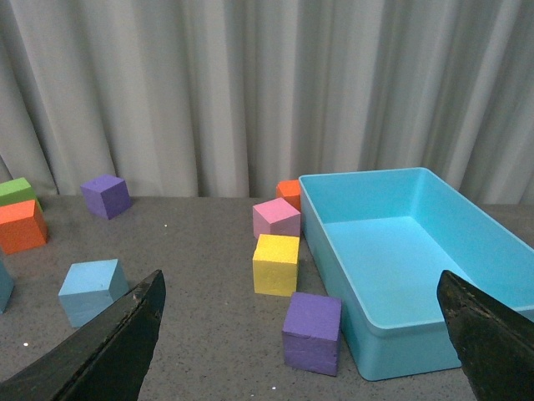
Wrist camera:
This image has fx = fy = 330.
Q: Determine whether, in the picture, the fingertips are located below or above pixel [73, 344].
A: In the picture, the fingertips are above pixel [73, 344].
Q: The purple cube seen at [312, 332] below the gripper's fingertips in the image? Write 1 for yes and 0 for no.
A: 1.
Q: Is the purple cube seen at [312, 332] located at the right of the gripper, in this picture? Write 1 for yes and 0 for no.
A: 1
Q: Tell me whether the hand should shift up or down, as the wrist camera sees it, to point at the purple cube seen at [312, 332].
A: Aiming the end effector at the purple cube seen at [312, 332] requires, in the camera image, a move down.
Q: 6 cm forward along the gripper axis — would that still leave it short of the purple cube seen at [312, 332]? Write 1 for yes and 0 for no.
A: 1
